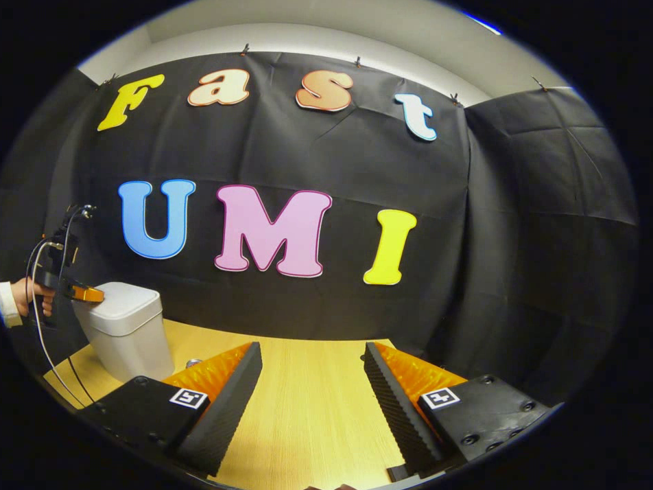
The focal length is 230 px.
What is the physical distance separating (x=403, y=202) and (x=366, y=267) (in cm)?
34.6

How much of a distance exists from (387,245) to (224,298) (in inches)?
27.28

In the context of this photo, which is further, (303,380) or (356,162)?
(356,162)

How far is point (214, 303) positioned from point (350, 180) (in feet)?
2.473

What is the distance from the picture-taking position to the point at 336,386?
0.598 metres

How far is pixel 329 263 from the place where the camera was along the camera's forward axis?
84.1 centimetres

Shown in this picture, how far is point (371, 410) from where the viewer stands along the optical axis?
481 mm

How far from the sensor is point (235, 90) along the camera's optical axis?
2.014 ft

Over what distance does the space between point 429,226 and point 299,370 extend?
869 mm

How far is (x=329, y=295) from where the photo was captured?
2.862 ft

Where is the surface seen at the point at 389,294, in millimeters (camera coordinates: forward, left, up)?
(943, -286, -248)

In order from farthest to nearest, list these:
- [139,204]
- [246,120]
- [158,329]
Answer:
[246,120], [139,204], [158,329]

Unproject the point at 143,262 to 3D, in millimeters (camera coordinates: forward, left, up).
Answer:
(592, 664, -68)

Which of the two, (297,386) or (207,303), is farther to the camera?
(207,303)

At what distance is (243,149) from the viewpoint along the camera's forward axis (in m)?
0.673

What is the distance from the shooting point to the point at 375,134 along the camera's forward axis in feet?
2.647

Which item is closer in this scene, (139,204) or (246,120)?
(139,204)

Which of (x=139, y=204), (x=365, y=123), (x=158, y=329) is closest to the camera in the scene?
(x=158, y=329)

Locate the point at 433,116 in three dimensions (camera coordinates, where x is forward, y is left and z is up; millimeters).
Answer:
(885, -587, 780)

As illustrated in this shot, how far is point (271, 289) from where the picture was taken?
31.77 inches

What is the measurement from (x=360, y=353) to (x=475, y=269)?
28.78 inches

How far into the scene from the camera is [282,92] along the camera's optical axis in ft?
2.240

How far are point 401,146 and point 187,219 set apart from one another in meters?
0.924
